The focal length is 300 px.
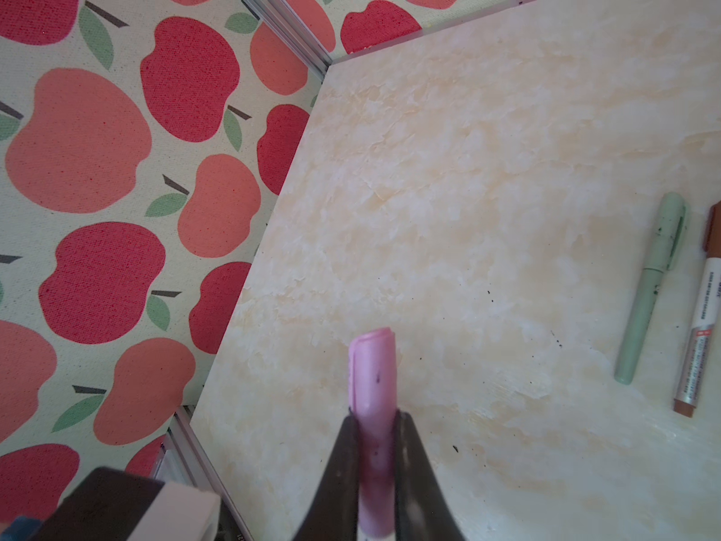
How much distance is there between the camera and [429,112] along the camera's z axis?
0.405m

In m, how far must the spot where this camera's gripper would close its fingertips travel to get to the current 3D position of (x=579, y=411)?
0.217

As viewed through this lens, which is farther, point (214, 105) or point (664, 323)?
point (214, 105)

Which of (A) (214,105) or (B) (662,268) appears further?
(A) (214,105)

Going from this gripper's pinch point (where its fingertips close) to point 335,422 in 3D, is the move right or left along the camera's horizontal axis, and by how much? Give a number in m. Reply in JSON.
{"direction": "left", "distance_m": 0.032}

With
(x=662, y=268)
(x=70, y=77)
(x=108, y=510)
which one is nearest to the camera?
(x=108, y=510)

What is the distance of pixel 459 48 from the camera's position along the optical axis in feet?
1.310

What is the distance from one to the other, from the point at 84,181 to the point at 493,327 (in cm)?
58.1

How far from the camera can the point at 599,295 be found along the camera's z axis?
0.236m

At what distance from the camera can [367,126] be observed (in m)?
0.481

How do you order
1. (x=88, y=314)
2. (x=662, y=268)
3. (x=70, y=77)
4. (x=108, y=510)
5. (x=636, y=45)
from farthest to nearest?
(x=88, y=314) > (x=70, y=77) > (x=636, y=45) > (x=662, y=268) > (x=108, y=510)

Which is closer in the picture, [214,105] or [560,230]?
[560,230]

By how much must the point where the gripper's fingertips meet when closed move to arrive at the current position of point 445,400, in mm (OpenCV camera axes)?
(80, 71, 198)

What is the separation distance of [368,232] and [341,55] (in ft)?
1.418

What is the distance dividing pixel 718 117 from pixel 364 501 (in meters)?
0.346

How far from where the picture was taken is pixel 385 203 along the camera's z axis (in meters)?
0.413

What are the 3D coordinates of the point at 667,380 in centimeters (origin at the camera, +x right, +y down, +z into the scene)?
(21.2, 7.1, 20.1)

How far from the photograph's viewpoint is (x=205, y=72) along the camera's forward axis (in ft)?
1.736

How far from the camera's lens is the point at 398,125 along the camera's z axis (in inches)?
17.23

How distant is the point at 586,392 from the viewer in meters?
0.228

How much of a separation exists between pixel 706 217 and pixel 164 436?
0.829 m

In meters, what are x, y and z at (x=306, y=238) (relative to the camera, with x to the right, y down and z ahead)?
(-0.089, -0.052, 0.506)

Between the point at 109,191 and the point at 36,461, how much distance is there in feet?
1.312

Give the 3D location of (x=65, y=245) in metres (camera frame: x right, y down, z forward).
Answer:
(-0.425, -0.034, 0.458)

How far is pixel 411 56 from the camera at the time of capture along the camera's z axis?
460mm

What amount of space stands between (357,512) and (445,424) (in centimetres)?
24.7

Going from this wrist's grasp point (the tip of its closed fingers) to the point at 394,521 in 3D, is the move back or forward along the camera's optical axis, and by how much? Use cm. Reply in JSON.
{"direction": "back", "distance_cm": 3.8}
